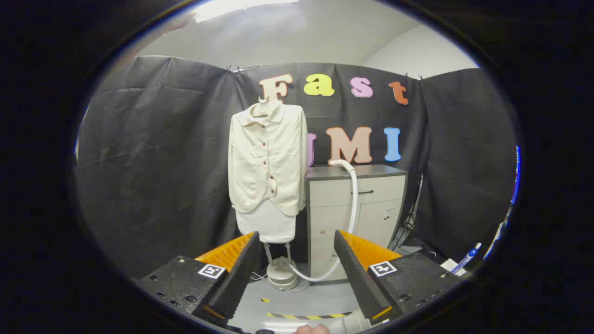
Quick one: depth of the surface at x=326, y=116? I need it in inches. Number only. 41.0
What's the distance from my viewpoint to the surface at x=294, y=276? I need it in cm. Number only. 96.8
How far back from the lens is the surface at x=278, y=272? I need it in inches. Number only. 38.7
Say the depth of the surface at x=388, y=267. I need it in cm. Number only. 6.5
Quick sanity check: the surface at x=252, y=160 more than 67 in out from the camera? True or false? False.
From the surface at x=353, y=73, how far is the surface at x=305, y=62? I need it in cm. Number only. 42.4
